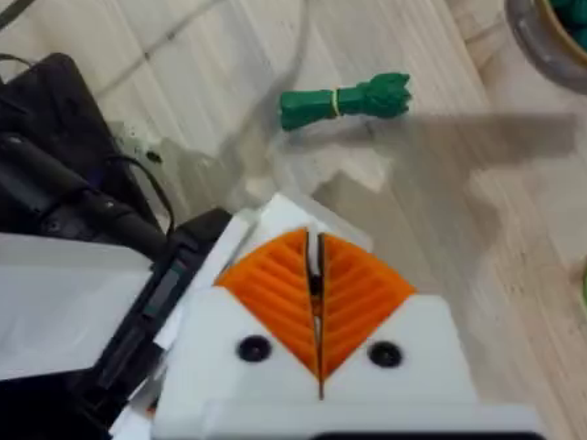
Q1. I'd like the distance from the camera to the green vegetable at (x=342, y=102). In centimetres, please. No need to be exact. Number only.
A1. 35

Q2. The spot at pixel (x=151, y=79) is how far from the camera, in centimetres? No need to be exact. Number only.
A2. 41

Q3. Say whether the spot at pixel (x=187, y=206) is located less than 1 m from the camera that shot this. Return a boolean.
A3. True

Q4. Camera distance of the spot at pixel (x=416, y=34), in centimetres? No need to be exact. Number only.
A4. 36

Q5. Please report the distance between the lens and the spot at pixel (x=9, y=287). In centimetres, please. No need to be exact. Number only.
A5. 17

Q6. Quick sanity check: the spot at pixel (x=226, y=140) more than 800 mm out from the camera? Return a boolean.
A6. False

